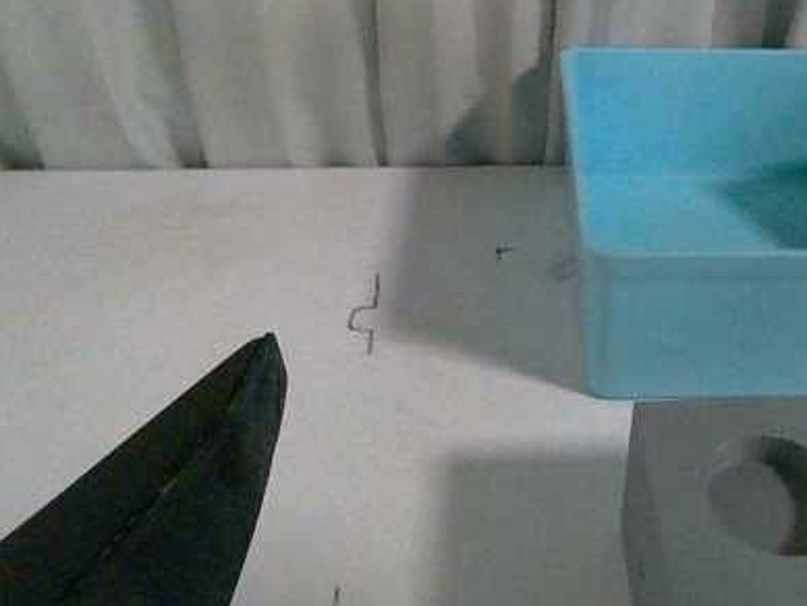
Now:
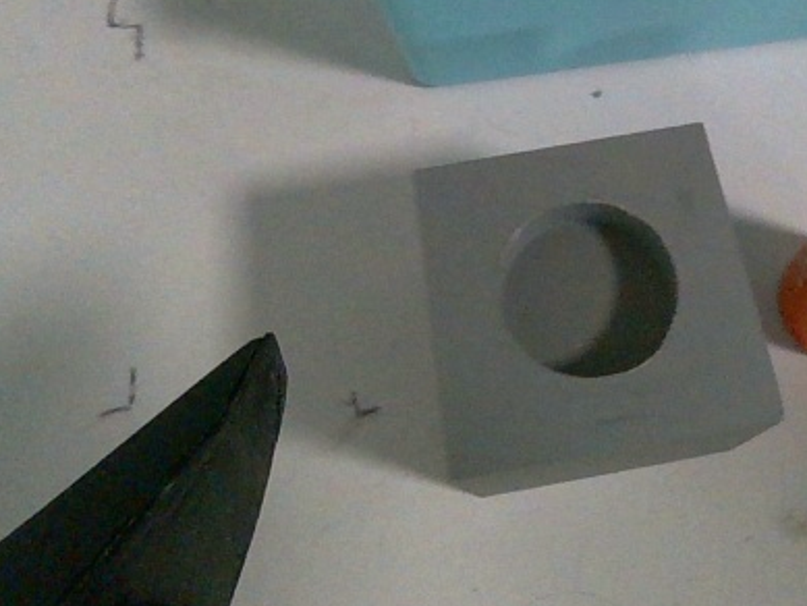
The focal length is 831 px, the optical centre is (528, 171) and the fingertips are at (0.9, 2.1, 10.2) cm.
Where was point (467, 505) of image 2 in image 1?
out of view
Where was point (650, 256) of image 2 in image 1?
out of view
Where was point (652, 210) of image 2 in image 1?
out of view
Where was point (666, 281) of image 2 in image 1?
out of view
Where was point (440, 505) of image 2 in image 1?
out of view
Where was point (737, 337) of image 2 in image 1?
out of view
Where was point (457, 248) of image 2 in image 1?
[671, 455]
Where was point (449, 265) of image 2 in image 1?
[665, 467]
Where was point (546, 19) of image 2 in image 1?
[709, 338]
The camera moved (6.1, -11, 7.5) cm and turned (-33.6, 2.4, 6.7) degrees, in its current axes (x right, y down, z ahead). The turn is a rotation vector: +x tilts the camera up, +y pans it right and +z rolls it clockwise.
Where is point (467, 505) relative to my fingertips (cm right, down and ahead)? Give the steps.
In image 1: out of view, so can't triangulate
Estimated depth ≈ 28.1 cm
Right of the camera = (x − centre x) × depth ÷ focal length = (467 − 528) × 28.1 ÷ 831 = -2.1 cm
Down from the camera = (y − centre y) × depth ÷ focal length = (505 − 171) × 28.1 ÷ 831 = 11.3 cm
Offset = (right, down, depth) − fingertips = (-2.1, 11.3, 28.1) − (0.9, 2.1, 10.2) = (-3.0, 9.2, 17.9) cm
Between the fingers? no
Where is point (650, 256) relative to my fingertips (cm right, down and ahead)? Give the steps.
In image 1: out of view, so can't triangulate
Estimated depth ≈ 24.5 cm
Right of the camera = (x − centre x) × depth ÷ focal length = (650 − 528) × 24.5 ÷ 831 = 3.6 cm
Down from the camera = (y − centre y) × depth ÷ focal length = (256 − 171) × 24.5 ÷ 831 = 2.5 cm
Offset = (right, down, depth) − fingertips = (3.6, 2.5, 24.5) − (0.9, 2.1, 10.2) = (2.7, 0.4, 14.3) cm
Between the fingers? no
